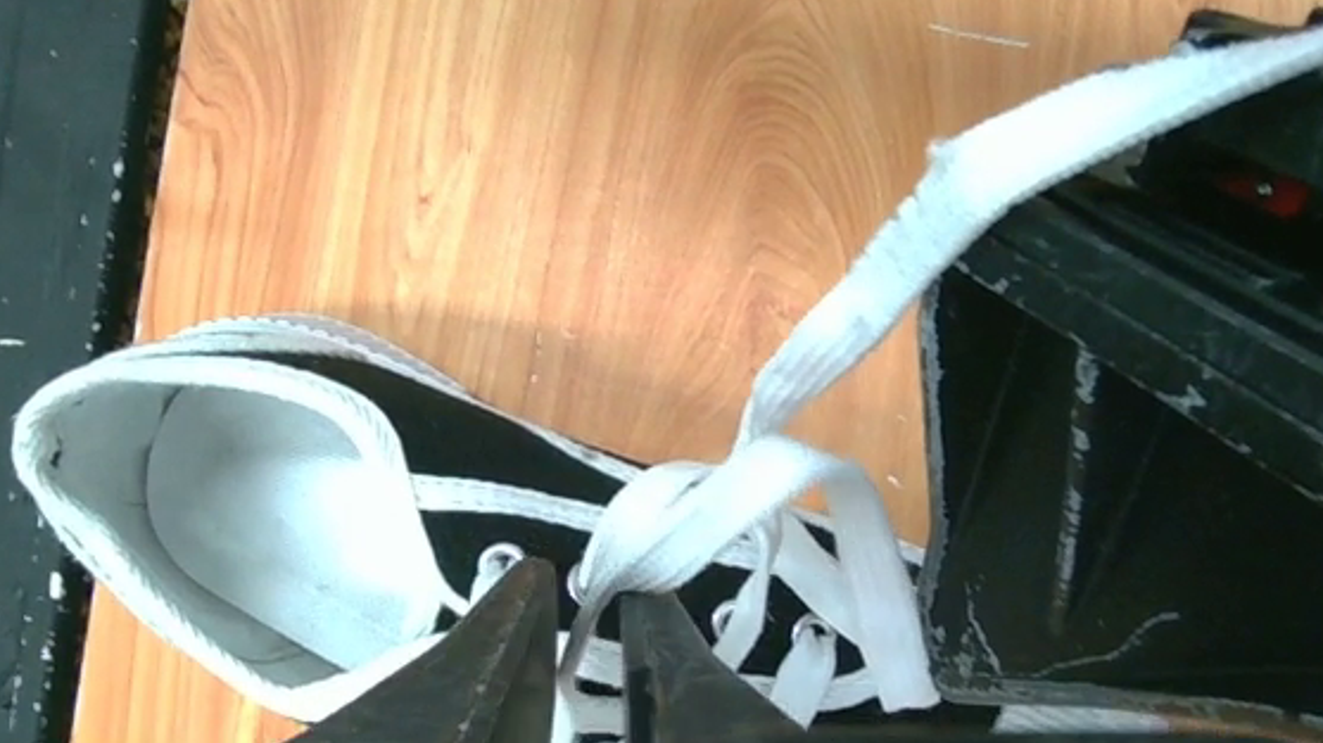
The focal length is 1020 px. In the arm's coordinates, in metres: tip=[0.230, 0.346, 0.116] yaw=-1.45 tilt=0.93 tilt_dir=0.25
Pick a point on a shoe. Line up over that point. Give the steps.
Shoe: pixel (283, 485)
Spot straight below the gripper: (679, 555)
Gap right in the image ≈ -0.087 m
Gap up in the image ≈ 0.017 m
Image right, in the arm's axes = (cos(yaw), sin(yaw)) = (cos(-1.45), sin(-1.45)) = (0.121, -0.993)
Image up, in the arm's axes = (-sin(yaw), cos(yaw)) = (0.993, 0.121)
Move = gap right * image right + gap up * image up = -0.087 * (0.121, -0.993) + 0.017 * (0.993, 0.121) = (0.006, 0.088) m
New position = tip + move = (0.230, 0.346) + (0.006, 0.088) = (0.236, 0.434) m
Length of the move = sqrt(0.006^2 + 0.088^2) = 0.088 m
Lined up to begin with (within 0.02 m)? 0.088 >= 0.02, so no
